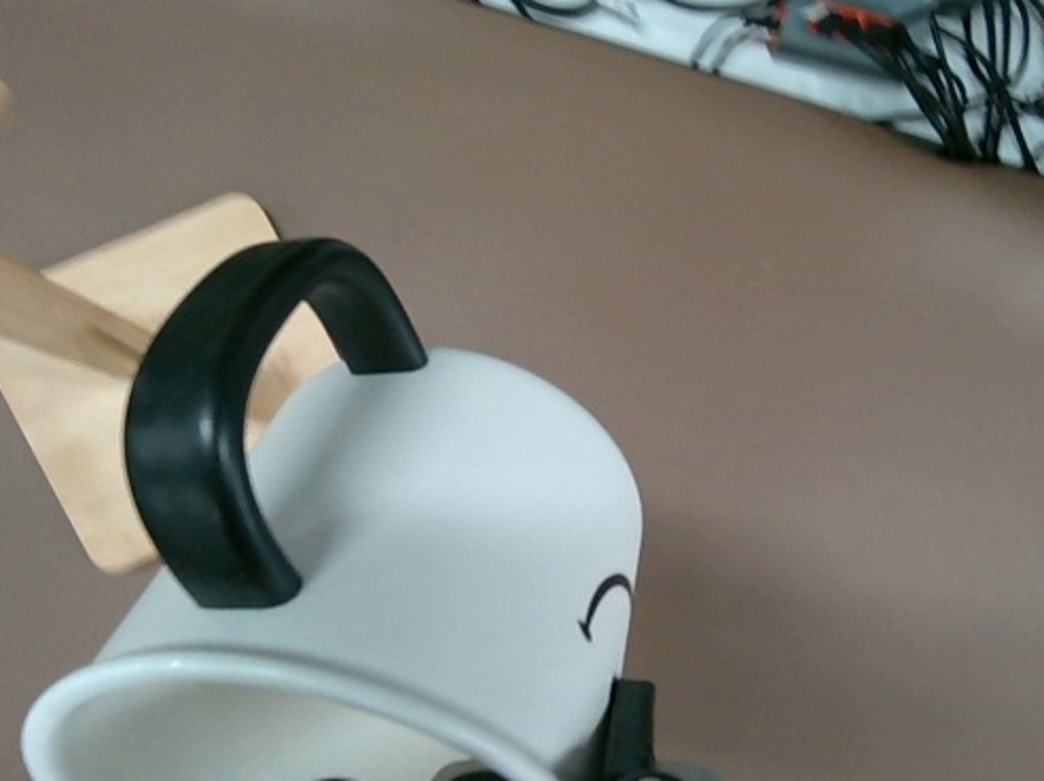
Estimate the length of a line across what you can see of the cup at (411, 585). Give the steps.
True size ≈ 8.7 cm
Opposite edges: (153, 538), (628, 625)
Size in pixels = √((628 − 153)² + (625 − 538)²) = 483 px
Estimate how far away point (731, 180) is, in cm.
52.5
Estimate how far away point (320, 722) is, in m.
0.185
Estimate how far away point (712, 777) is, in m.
0.129
